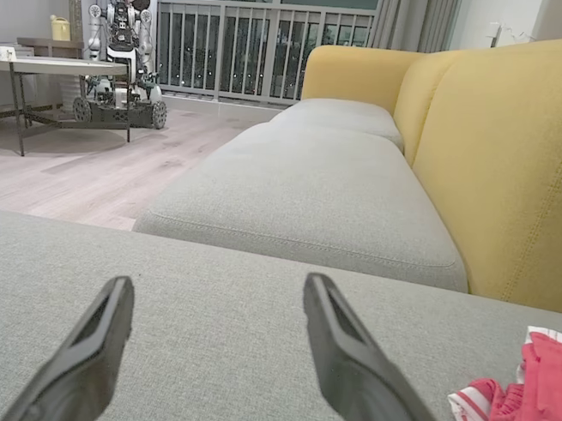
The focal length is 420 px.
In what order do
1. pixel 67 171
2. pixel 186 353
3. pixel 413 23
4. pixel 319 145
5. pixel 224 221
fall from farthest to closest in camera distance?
pixel 413 23 > pixel 67 171 > pixel 319 145 > pixel 224 221 > pixel 186 353

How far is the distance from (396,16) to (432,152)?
279.3 centimetres

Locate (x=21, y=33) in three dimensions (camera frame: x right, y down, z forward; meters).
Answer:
(-1.953, -1.358, 2.989)

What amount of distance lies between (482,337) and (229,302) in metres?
0.229

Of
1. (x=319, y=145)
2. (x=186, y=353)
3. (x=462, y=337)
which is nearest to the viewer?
(x=186, y=353)

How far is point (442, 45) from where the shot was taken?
3.663m

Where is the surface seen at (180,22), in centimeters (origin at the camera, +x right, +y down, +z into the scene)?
(-99.8, -188.6, 421.6)

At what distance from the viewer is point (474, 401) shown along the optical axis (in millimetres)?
301

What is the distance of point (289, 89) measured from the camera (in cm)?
421.9

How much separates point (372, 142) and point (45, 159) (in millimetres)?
1651

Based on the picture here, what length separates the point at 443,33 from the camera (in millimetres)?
3647

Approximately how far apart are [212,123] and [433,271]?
3221 mm

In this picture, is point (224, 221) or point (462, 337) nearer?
point (462, 337)

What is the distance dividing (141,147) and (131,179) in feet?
2.312

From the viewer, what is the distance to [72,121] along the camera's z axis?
2780 millimetres

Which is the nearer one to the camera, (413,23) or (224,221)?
(224,221)

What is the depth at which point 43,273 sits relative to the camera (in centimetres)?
39.0

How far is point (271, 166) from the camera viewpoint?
0.960 metres

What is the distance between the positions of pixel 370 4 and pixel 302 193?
11.792 ft

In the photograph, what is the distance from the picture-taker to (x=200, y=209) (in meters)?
0.716

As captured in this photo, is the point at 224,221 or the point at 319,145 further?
the point at 319,145

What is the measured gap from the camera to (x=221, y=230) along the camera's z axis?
2.261 ft

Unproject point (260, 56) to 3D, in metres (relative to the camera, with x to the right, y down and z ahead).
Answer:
(-0.199, -1.480, 4.158)
